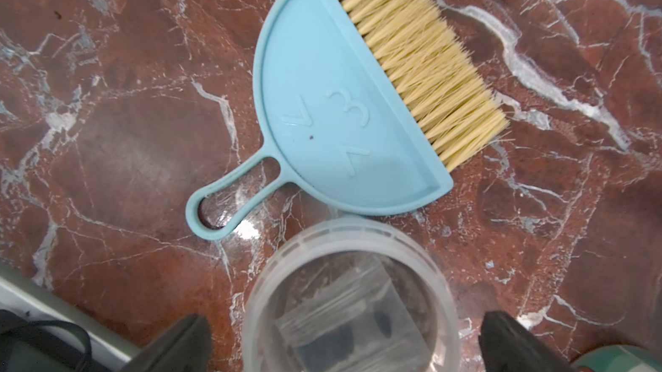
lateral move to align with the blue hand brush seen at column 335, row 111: 4 mm left
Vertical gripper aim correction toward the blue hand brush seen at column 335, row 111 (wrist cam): Up
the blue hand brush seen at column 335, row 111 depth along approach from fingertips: 74 mm
